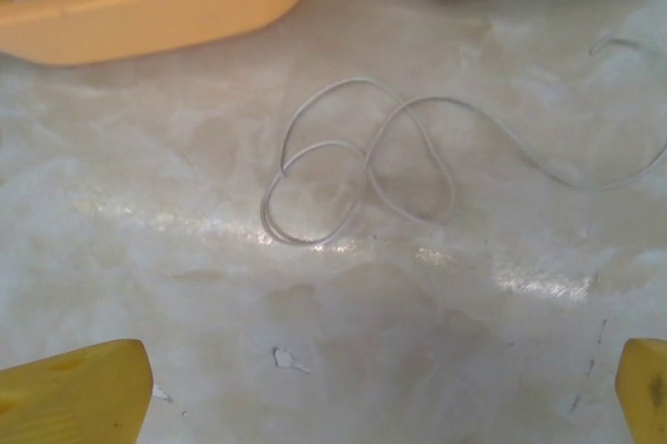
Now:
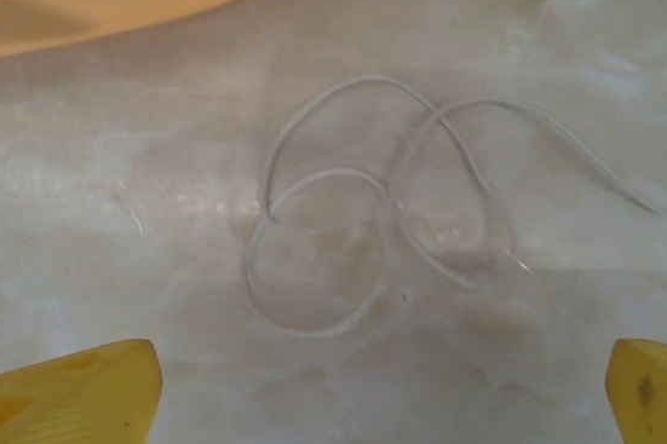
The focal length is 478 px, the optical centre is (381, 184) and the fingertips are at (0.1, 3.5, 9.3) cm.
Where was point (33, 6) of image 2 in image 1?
[150, 24]
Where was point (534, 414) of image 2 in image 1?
[470, 336]
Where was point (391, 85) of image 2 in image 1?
[372, 84]
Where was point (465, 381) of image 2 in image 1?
[417, 303]
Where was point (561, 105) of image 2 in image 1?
[498, 104]
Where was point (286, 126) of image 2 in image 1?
[297, 110]
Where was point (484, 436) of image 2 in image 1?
[431, 348]
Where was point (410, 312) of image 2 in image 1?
[378, 247]
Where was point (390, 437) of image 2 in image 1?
[358, 340]
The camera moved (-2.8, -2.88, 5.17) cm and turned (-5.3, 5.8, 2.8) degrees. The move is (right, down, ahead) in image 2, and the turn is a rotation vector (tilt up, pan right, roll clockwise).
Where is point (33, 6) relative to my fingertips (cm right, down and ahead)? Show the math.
In image 1: (150, 24)
Lens distortion: small
Corrected for the turn = (150, 24) rotated by (5.3, -5.8, -2.8) degrees = (67, -24)
Shift in x = 67 - 33 = 34 px
Pixels from centre = 67 - 381 = -314 px
Depth = (focal length * move right - pixels from centre * move ahead) / shift = (478 * (-2.8) - (-314) * 5.17) / 34 = (-1338.4 - (-1623.38)) / 34 = 284.98 / 34 = 8.4 cm
Right of the camera = (x - centre x) * depth / focal length = (33 - 381) * 8.4 / 478 = -6.1 cm
Down from the camera = (y - centre y) * depth / focal length = (6 - 184) * 8.4 / 478 = -3.1 cm
Offset = (right, down, depth) - fingertips = (-6.1, -3.1, 8.4) - (0.1, 3.5, 9.3) = (-6.2, -6.6, -0.9) cm
Is that point where the fingertips would close? no
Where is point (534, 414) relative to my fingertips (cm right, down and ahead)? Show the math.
In image 1: (470, 336)
Lens distortion: small
Corrected for the turn = (470, 336) rotated by (5.3, -5.8, -2.8) degrees = (425, 284)
Shift in y = 284 - 414 = -130 px
Pixels from centre = 284 - 184 = 100 px
Depth = (focal length * move down - pixels from centre * move ahead) / shift = (478 * (-2.88) - 100 * 5.17) / (-130) = (-1376.64 - 517) / (-130) = -1893.64 / (-130) = 14.6 cm
Right of the camera = (x - centre x) * depth / focal length = (534 - 381) * 14.6 / 478 = 4.7 cm
Down from the camera = (y - centre y) * depth / focal length = (414 - 184) * 14.6 / 478 = 7.0 cm
Offset = (right, down, depth) - fingertips = (4.7, 7.0, 14.6) - (0.1, 3.5, 9.3) = (4.6, 3.5, 5.3) cm
Is that point where the fingertips would close? no
